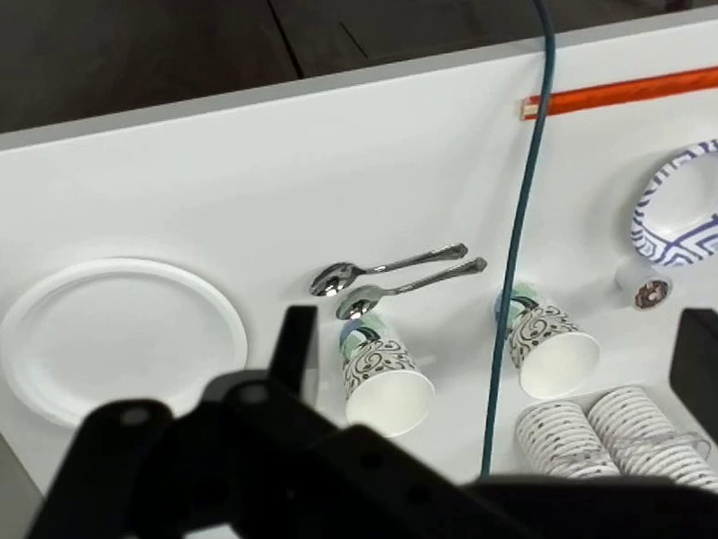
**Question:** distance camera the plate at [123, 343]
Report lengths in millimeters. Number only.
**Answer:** 654

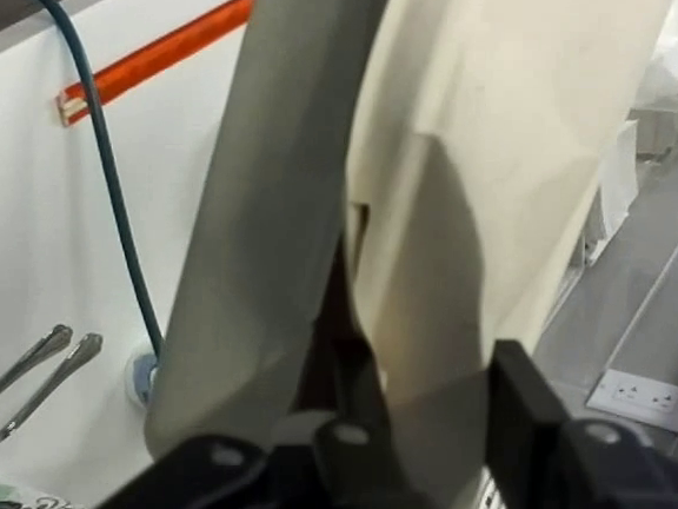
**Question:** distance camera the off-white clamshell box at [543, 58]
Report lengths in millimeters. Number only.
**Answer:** 158

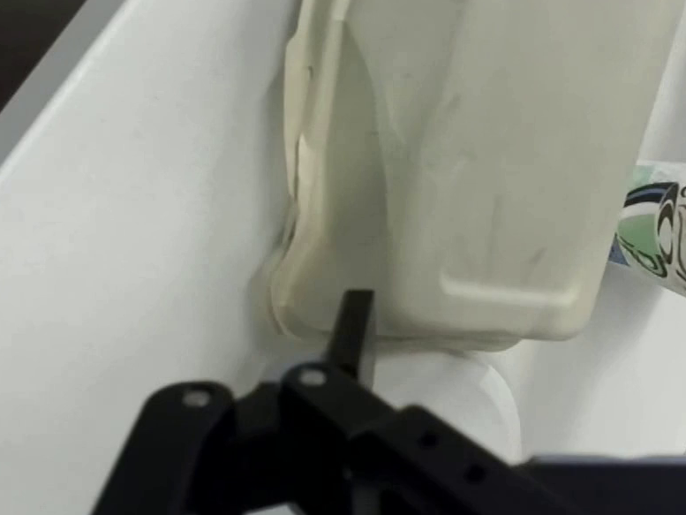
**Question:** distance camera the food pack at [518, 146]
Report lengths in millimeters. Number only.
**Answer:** 203

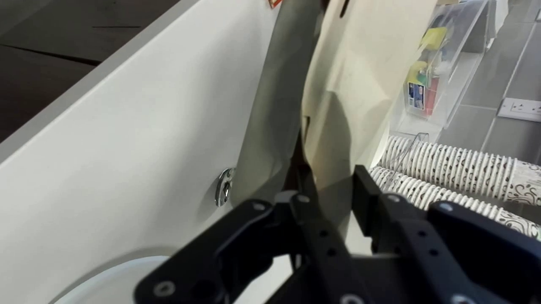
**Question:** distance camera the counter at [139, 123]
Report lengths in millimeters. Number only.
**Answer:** 300

